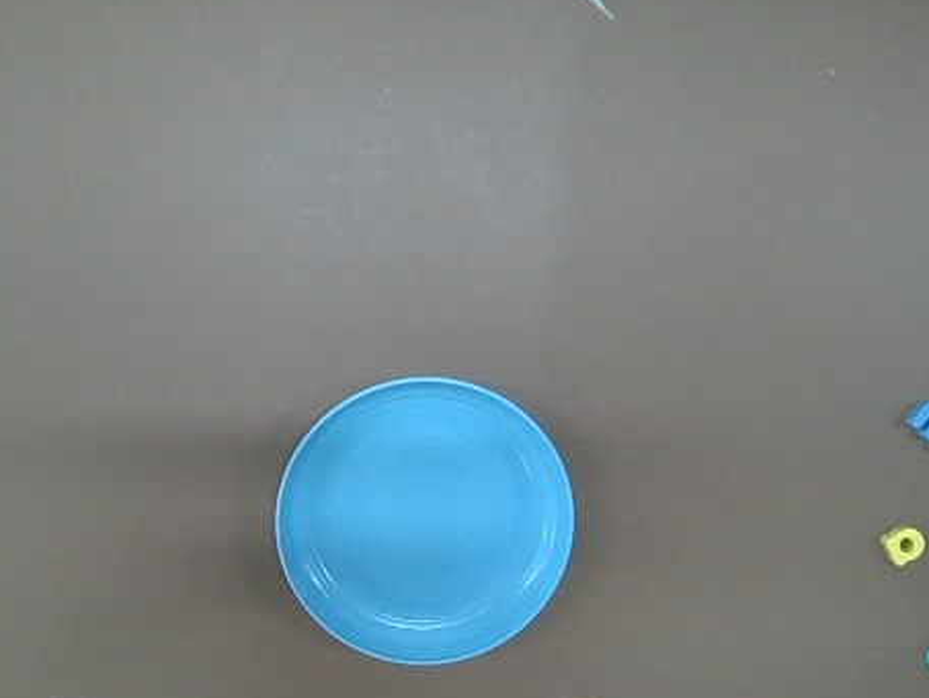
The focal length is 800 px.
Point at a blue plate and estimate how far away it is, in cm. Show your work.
Position in the image: (423, 510)
Edges: (275, 521), (573, 521)
Size in the image = 573 - 275 = 298 px
Physical size ~ 19.6 cm
Depth = focal length * physical size / size in the image = 800 * 19.6 / 298 = 52.6 cm
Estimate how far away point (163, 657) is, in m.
0.557
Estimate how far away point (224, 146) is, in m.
0.503
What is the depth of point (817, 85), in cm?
50.8
